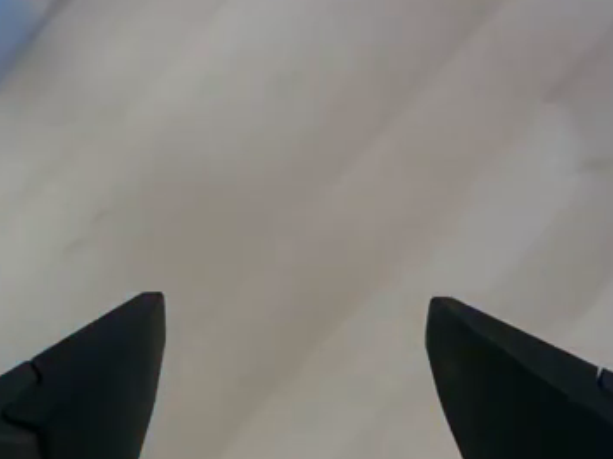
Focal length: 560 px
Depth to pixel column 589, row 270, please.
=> 29.8 cm
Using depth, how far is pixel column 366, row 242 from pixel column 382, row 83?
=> 7.4 cm
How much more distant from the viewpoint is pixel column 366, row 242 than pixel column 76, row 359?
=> 19.7 cm
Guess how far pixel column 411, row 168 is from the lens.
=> 27.1 cm
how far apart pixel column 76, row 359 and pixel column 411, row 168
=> 21.9 cm
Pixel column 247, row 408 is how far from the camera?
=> 26.4 cm
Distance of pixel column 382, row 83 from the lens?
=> 26.4 cm
